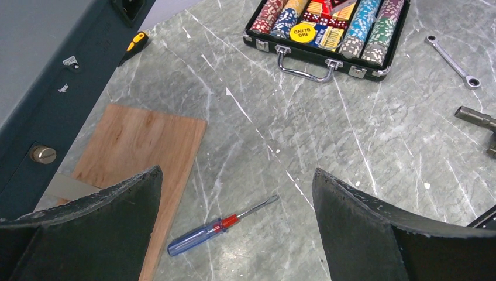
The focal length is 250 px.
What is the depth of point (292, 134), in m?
0.46
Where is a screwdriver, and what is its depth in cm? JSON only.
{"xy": [207, 231], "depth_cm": 39.7}
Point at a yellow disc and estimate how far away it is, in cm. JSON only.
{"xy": [302, 34], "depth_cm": 50.3}
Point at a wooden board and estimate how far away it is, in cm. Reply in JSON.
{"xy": [141, 139], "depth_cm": 48.4}
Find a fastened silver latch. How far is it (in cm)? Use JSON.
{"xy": [262, 44], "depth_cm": 51.7}
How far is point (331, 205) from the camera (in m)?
0.11
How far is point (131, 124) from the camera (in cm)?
50.0
